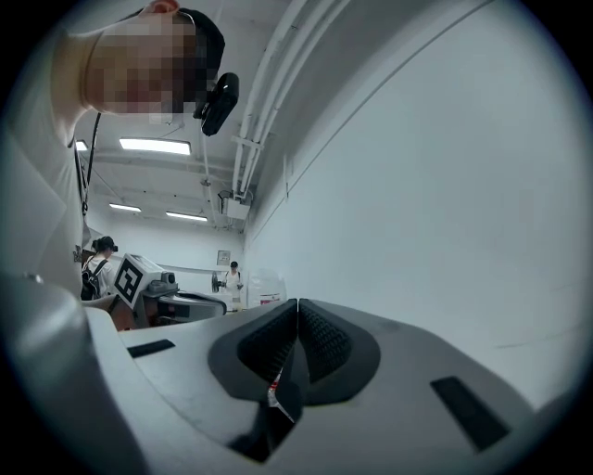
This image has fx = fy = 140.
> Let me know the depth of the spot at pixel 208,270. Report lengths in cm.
Estimated at 473.2 centimeters.
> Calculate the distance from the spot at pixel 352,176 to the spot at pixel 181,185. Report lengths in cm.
Roughly 424.9 centimeters.
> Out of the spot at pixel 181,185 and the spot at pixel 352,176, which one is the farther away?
The spot at pixel 181,185 is farther.
